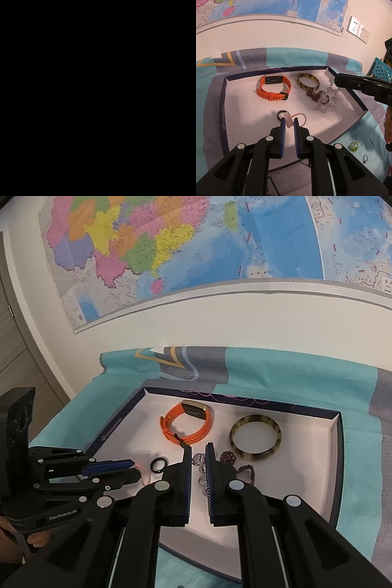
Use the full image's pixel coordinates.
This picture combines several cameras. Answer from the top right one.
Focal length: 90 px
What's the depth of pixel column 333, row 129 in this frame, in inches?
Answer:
Close to 6.5 inches.
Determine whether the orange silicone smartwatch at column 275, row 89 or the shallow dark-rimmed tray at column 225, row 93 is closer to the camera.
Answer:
The shallow dark-rimmed tray is closer to the camera.
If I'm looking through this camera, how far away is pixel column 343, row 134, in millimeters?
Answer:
Approximately 131 millimeters.
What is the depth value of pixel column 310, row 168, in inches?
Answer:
I'd estimate 4.4 inches.
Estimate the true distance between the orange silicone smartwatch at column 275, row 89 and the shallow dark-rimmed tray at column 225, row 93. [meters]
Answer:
Somewhere around 0.107 meters.
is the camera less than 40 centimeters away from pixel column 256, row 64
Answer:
Yes
